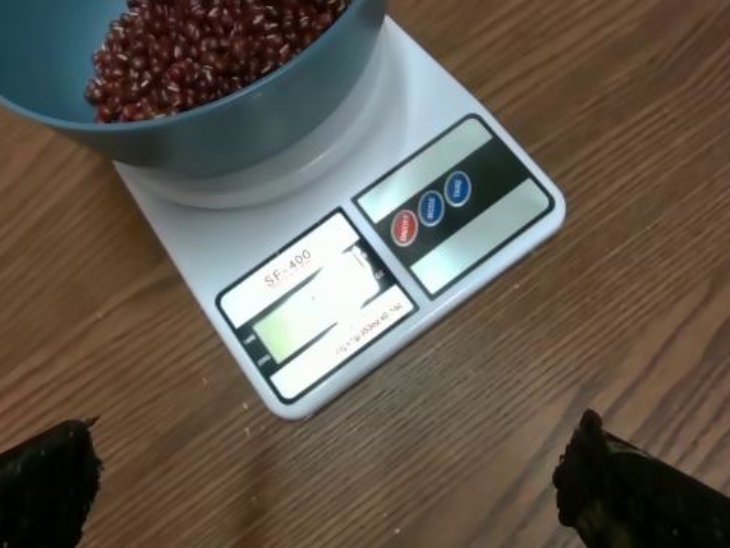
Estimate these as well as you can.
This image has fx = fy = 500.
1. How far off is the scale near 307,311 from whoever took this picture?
204 mm
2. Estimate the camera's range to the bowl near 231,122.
149 mm
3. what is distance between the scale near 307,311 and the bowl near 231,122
84 mm
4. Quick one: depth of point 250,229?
214 mm
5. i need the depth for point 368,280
206 mm
